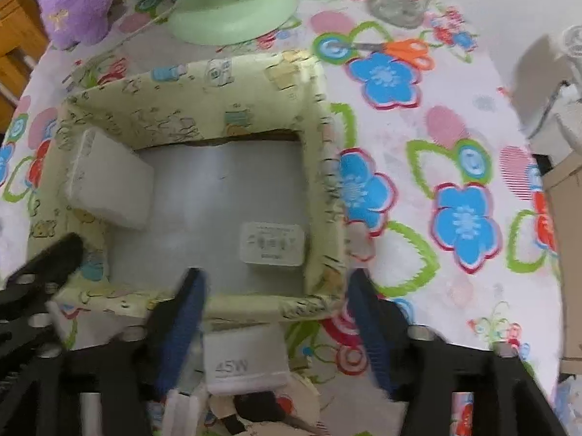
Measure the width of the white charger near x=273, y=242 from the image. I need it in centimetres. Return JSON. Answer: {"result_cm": 2.7}
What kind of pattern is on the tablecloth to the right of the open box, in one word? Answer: Floral
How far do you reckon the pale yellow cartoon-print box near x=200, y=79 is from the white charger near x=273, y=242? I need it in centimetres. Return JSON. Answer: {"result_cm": 11.9}
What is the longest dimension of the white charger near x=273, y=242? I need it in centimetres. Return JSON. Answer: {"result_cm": 4.1}
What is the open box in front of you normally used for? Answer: It is used for holding and storing things.
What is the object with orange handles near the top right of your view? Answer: A pair of scissors
